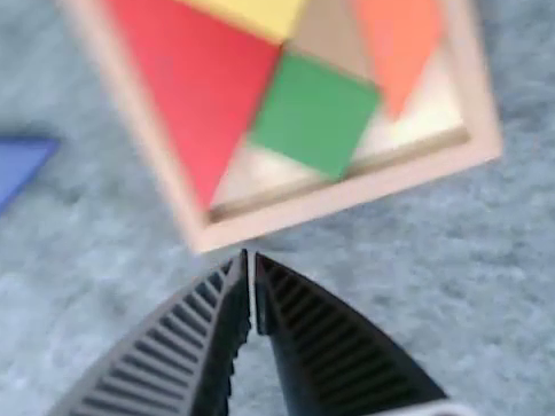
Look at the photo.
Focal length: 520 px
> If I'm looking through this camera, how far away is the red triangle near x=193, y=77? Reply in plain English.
Seen from the camera, the red triangle near x=193, y=77 lies at a depth of 170 mm.
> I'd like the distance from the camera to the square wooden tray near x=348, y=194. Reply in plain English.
The camera's distance to the square wooden tray near x=348, y=194 comes out to 187 mm.
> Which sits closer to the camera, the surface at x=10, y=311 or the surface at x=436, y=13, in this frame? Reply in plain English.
Of the surface at x=10, y=311 and the surface at x=436, y=13, the lower depth value goes to the surface at x=436, y=13.
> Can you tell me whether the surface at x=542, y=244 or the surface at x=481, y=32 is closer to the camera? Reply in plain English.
When the surface at x=542, y=244 and the surface at x=481, y=32 are compared by distance to the camera, the closer is the surface at x=481, y=32.
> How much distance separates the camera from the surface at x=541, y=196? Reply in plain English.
The surface at x=541, y=196 lies at roughly 198 mm from the camera.
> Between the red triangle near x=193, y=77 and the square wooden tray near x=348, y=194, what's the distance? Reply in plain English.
The segment joining the red triangle near x=193, y=77 and the square wooden tray near x=348, y=194 has a length of 67 mm.
